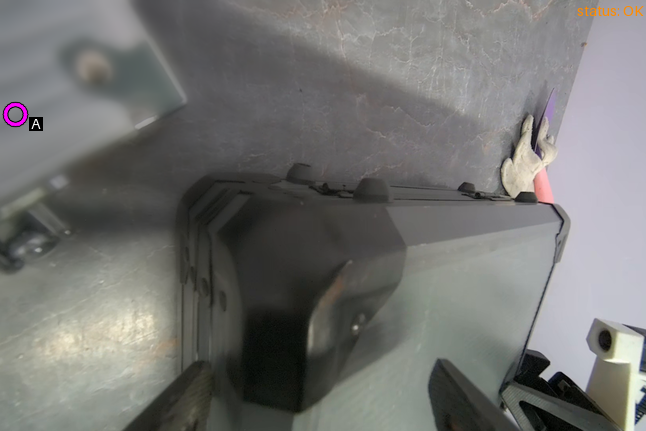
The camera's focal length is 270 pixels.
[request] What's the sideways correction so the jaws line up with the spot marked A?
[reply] Left by 2.5 in
